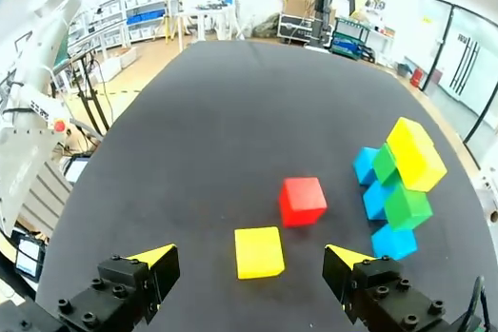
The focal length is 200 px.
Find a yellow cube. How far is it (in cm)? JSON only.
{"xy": [259, 258], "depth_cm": 11.9}
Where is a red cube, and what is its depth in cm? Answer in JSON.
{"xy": [302, 198], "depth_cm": 15.1}
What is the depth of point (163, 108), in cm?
25.9
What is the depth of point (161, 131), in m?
0.228
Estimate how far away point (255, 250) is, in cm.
12.2
